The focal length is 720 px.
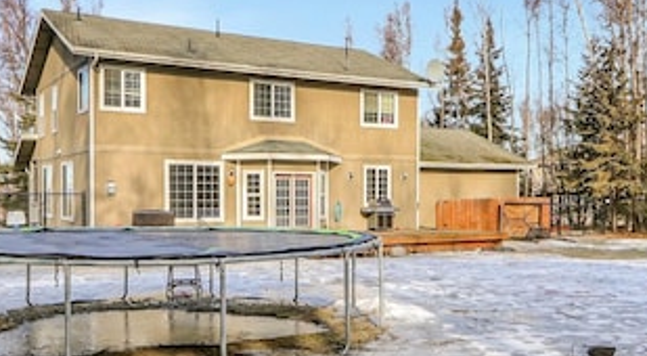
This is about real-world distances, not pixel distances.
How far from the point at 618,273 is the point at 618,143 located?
13.5 m

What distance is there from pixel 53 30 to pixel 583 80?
19.2 meters

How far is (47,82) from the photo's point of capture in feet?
70.5

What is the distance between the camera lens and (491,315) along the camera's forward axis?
863 centimetres

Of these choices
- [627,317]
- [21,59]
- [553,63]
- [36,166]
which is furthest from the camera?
[553,63]

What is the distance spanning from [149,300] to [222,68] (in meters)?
9.54

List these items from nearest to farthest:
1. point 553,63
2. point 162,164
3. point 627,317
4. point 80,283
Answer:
point 627,317 < point 80,283 < point 162,164 < point 553,63

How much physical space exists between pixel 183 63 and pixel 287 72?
2.85 metres

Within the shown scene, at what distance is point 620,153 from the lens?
2440cm

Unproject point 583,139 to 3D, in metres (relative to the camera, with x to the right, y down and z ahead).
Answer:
(9.87, -1.47, 26.55)

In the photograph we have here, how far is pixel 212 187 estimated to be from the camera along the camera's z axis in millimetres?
18603

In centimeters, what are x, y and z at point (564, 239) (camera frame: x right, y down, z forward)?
(724, 184, 2120)

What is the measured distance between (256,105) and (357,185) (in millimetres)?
3638

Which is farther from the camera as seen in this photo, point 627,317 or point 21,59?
point 21,59

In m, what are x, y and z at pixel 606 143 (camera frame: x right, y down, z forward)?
(10.05, -1.23, 24.78)

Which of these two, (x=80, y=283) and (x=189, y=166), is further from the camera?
(x=189, y=166)

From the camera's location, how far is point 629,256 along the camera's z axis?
16278mm

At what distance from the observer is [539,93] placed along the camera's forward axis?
39.4m

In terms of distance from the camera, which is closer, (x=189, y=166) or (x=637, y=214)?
(x=189, y=166)

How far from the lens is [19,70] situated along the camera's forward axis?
2934 cm

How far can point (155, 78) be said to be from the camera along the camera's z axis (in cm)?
1795

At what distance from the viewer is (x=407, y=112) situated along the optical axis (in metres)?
21.4

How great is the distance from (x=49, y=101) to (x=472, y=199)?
1259 centimetres
